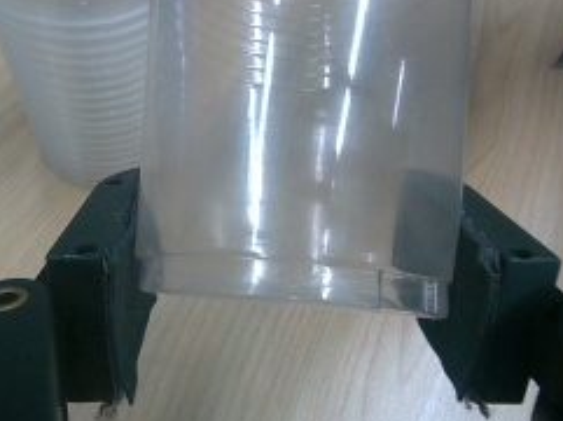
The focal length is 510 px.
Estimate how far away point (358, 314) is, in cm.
20.2
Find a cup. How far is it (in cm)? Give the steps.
Location: (311, 15)
Opposite edges: (147, 95), (462, 115)
Size in the image = sqrt((462 - 147)^2 + (115 - 95)^2) = 316 px
Real size ≈ 5.1 cm
Distance = focal length * real size / size in the image = 510 * 5.1 / 316 = 8.2 cm
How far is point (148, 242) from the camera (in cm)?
8.5
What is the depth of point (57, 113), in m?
0.188
